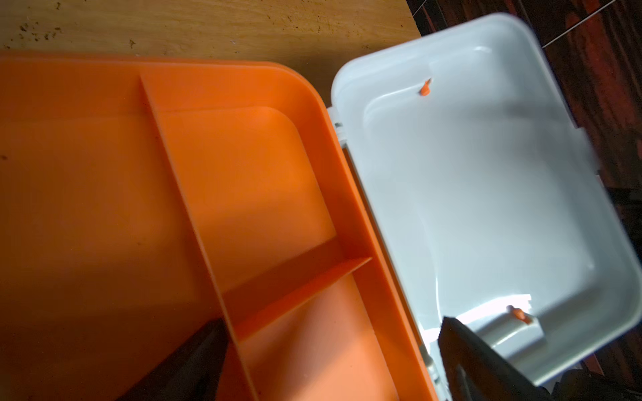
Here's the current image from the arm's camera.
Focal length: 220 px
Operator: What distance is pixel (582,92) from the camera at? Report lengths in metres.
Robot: 0.366 metres.
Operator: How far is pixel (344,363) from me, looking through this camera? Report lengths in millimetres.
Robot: 135 millimetres.
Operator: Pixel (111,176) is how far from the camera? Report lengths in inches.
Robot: 3.8 inches.
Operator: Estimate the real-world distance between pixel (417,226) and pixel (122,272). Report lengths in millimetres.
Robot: 155 millimetres.
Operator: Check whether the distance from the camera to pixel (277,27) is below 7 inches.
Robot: Nope.
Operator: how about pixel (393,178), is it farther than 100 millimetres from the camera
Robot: Yep.
